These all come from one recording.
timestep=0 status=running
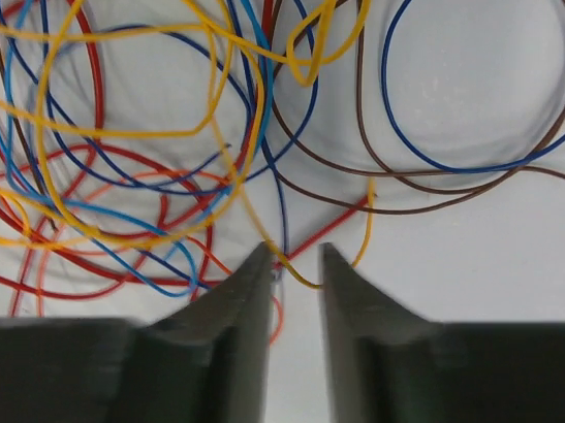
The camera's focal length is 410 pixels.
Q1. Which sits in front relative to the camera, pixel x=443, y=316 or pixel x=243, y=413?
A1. Pixel x=243, y=413

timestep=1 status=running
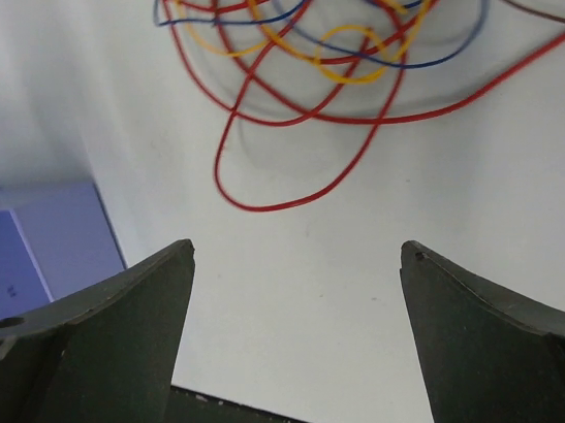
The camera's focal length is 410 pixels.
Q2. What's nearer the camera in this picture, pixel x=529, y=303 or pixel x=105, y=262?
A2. Pixel x=529, y=303

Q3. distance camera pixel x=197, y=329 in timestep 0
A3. Approximately 7.2 centimeters

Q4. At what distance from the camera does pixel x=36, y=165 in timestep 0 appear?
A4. Approximately 18.8 centimeters

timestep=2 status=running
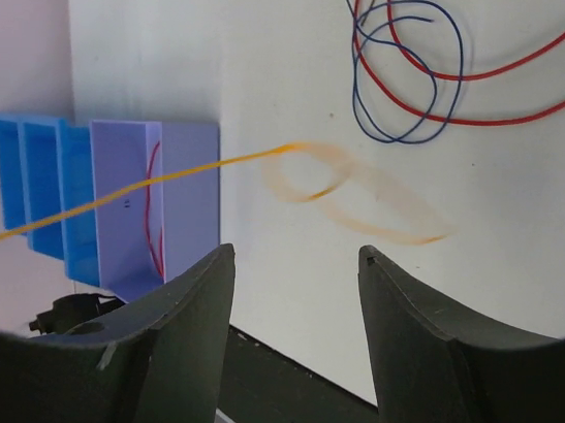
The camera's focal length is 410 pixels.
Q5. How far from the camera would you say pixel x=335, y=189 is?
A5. Approximately 35.1 centimeters

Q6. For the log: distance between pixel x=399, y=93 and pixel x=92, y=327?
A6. Approximately 27.6 centimeters

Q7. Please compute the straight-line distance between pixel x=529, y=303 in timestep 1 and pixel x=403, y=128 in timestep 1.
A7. Approximately 15.0 centimeters

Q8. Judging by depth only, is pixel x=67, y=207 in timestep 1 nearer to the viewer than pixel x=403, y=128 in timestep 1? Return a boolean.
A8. False

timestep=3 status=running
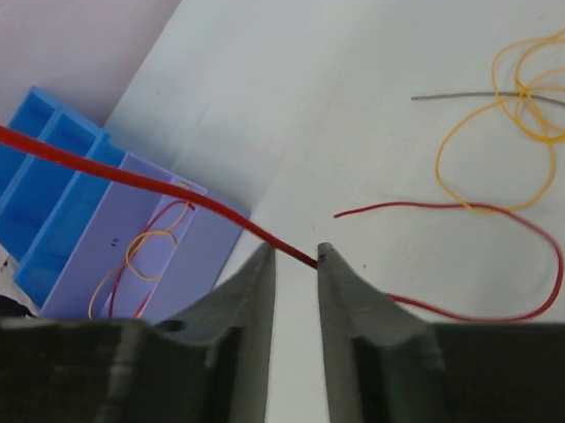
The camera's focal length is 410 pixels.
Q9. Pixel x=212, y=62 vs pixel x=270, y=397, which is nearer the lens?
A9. Pixel x=270, y=397

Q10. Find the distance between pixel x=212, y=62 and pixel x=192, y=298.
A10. Approximately 36.2 centimeters

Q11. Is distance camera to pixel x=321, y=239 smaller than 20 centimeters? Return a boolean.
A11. False

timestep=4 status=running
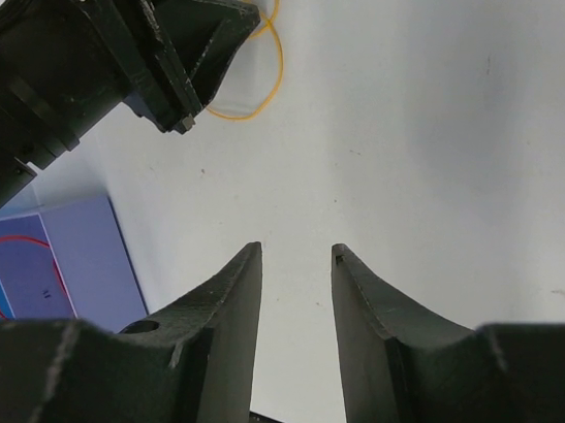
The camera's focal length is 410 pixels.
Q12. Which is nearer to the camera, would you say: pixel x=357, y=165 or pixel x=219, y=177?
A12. Pixel x=357, y=165

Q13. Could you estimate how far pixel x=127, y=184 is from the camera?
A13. Approximately 41.5 centimeters

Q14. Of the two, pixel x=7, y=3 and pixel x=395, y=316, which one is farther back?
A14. Pixel x=7, y=3

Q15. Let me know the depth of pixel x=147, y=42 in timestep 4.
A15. Approximately 18.6 centimeters

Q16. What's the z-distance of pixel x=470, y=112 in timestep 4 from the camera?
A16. Approximately 21.1 centimeters

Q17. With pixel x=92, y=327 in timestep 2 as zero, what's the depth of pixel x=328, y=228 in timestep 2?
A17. Approximately 28.6 centimeters

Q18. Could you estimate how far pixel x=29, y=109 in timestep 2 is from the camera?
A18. Approximately 72.0 centimeters

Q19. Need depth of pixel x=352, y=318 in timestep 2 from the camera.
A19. Approximately 35.7 centimeters

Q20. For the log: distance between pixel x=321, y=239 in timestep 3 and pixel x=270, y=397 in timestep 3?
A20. Approximately 15.2 centimeters

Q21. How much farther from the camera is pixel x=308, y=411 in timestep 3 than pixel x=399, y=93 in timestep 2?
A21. 4.6 centimeters

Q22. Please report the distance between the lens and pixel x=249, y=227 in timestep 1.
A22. Approximately 30.0 centimeters

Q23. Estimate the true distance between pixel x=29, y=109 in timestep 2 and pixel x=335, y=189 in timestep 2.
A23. Approximately 63.5 centimeters

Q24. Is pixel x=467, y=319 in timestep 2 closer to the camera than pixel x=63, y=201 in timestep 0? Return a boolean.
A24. True

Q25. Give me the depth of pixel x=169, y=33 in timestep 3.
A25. Approximately 71.6 centimeters

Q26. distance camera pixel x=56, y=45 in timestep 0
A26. Approximately 16.1 centimeters

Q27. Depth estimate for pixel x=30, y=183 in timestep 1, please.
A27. Approximately 41.8 centimeters

